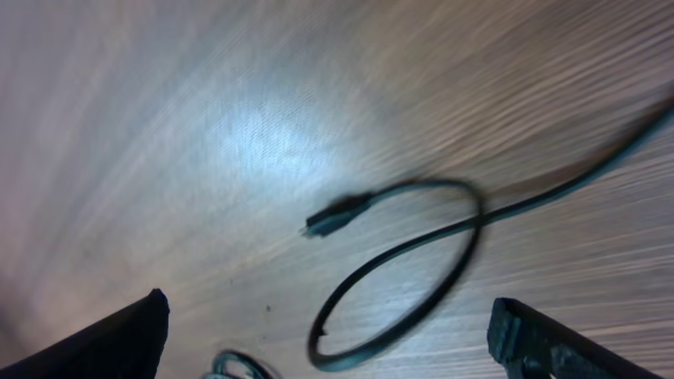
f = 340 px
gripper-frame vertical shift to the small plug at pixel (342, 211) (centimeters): down by 4.2
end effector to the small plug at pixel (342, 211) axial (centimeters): 13.8
